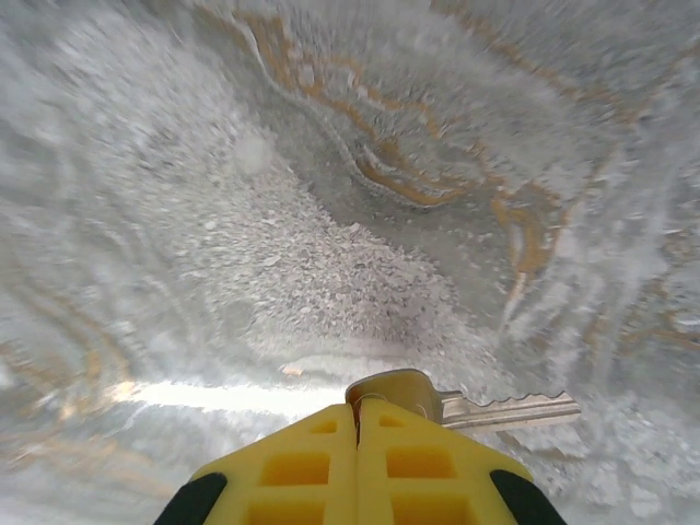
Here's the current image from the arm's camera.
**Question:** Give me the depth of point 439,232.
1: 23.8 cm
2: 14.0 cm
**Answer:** 2

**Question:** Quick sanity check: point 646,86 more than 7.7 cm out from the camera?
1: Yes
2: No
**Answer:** 1

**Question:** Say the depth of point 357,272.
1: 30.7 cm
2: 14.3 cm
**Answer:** 2

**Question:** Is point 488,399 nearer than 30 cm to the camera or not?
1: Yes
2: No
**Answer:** 1

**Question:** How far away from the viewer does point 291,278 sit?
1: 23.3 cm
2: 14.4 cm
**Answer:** 2

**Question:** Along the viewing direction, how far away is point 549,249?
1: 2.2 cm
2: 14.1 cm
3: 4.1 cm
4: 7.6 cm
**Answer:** 2

